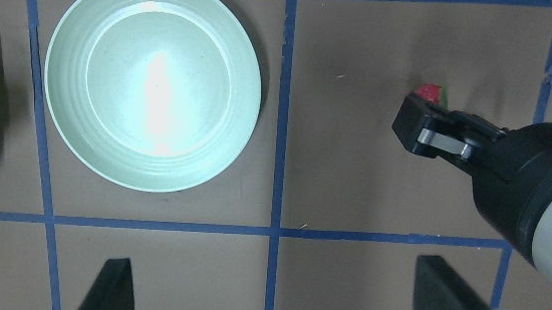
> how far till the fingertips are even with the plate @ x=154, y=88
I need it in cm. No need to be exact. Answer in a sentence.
The plate @ x=154, y=88 lies ahead of the gripper tips, along the gripper axis, by 29 cm.
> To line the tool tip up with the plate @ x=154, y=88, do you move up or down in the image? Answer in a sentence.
Going by the hand-eye camera, the hand must shift toward the plate @ x=154, y=88 up.
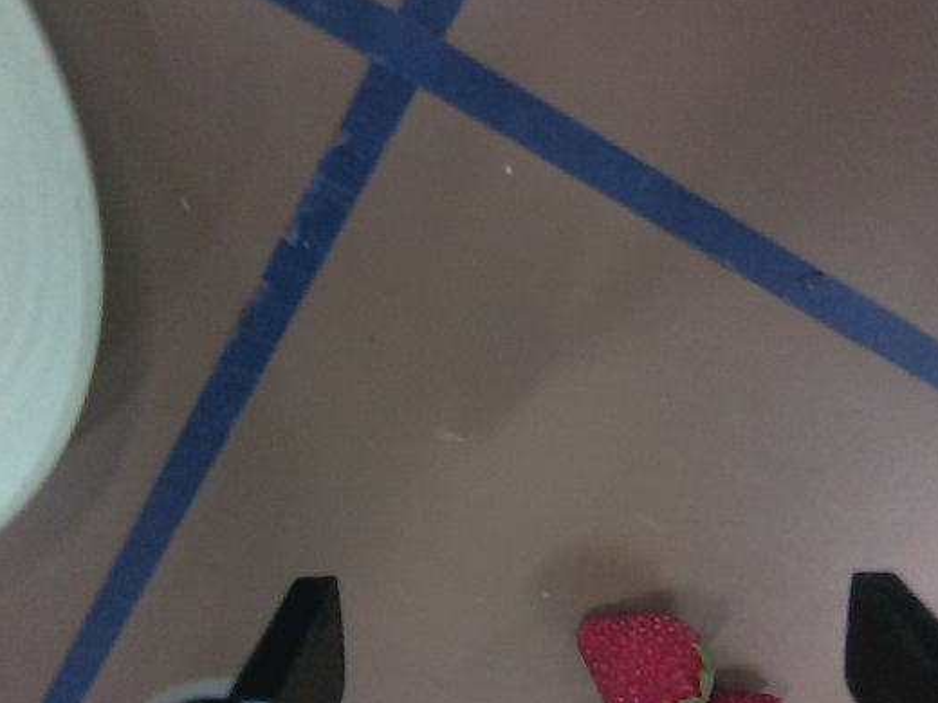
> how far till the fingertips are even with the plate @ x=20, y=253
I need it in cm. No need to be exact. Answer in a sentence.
The plate @ x=20, y=253 lies ahead of the gripper tips, along the gripper axis, by 1 cm.
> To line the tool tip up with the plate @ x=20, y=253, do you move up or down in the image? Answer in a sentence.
Going by the hand-eye camera, the hand must shift toward the plate @ x=20, y=253 up.
